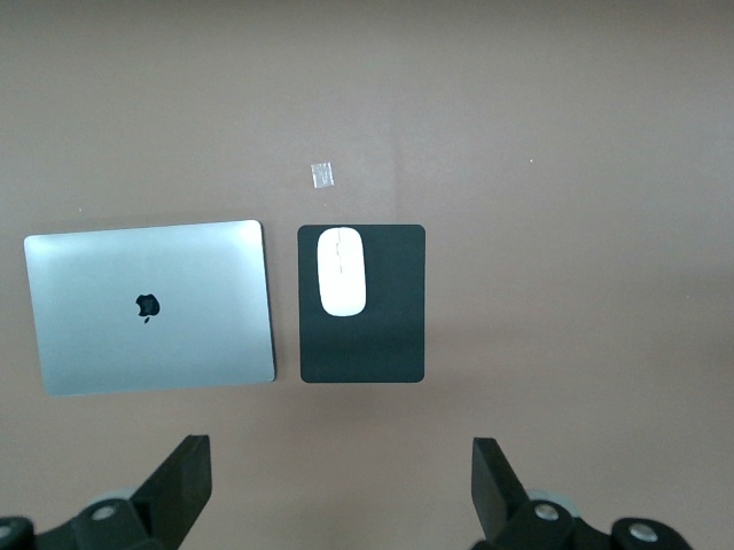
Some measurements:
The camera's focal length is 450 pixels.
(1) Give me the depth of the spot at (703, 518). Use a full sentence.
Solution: Looking through the camera, the spot at (703, 518) is about 607 mm away.
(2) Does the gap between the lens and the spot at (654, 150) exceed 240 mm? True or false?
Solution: true
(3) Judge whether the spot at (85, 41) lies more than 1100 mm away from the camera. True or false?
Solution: false
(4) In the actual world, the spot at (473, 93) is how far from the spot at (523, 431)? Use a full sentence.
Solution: In the real scene, the spot at (473, 93) and the spot at (523, 431) are separated by 446 mm, point to point.
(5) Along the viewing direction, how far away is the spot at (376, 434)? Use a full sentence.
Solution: Seen from the camera, the spot at (376, 434) lies at a depth of 596 mm.
